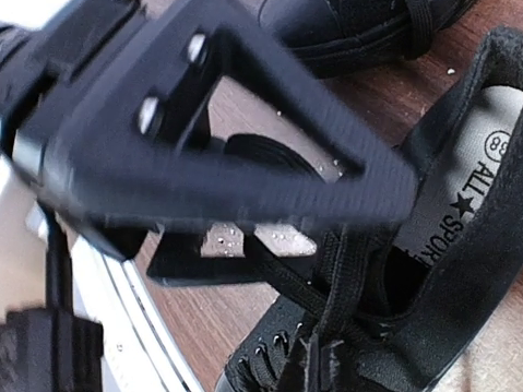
(1) In top-left-origin pixel coordinates, would checking whether the y of the shoe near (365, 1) is below the y of the printed insole numerically return true?
1. no 2. yes
Solution: 2.
(2) If this photo were rotated 90 degrees clockwise, would the shoe be below or above the printed insole?
1. below 2. above
Solution: 2.
(3) Of the printed insole and the shoe, how many sit further left in the photo than the shoe: none or one?
1. none 2. one
Solution: 1.
